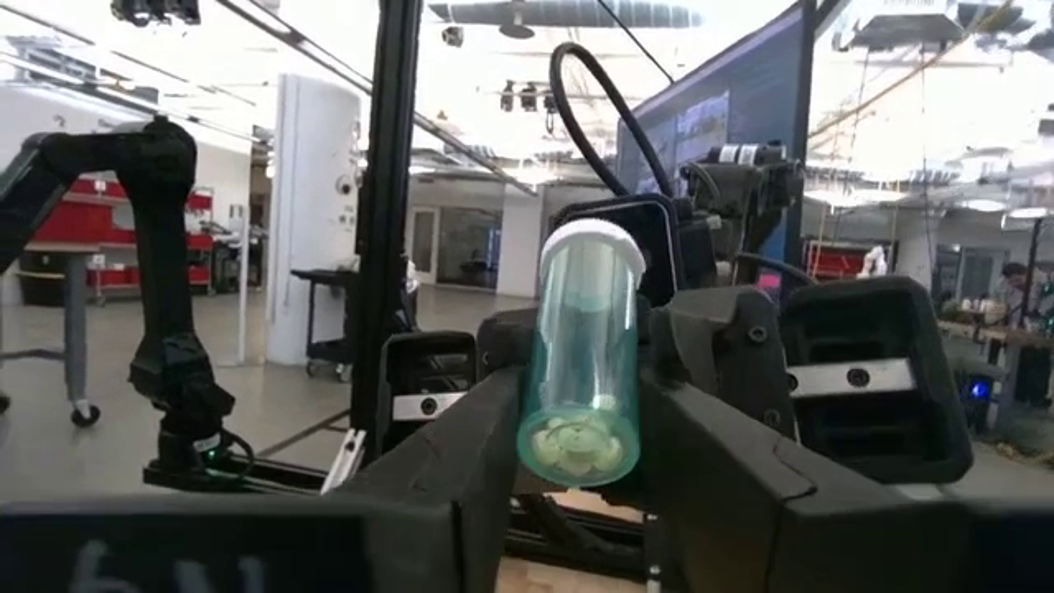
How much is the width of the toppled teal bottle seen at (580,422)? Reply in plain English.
0.020 m wide.

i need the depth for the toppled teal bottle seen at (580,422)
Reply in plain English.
Roughly 0.089 m from the viewpoint.

